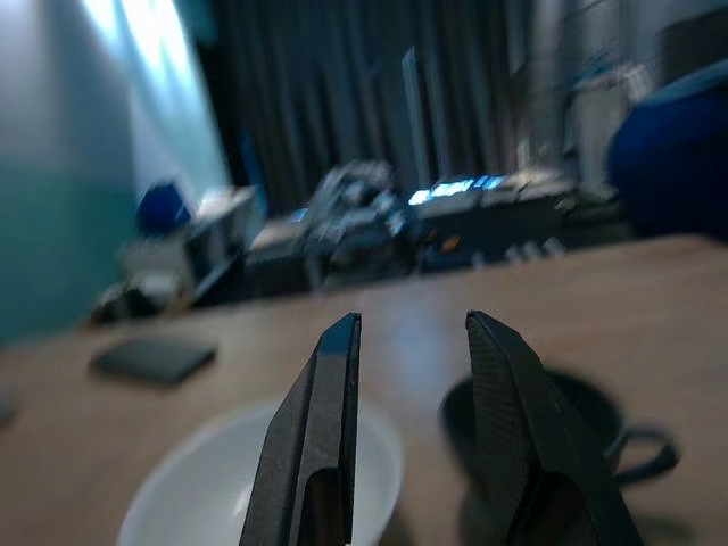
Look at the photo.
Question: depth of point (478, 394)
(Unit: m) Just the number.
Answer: 0.095

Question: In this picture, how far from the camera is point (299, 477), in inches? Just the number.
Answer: 2.5

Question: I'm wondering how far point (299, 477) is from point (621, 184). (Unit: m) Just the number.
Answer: 0.995

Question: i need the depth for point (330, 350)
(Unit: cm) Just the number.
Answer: 8.6

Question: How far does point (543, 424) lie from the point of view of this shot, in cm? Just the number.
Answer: 7.0

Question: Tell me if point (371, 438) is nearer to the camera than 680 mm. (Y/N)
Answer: Y

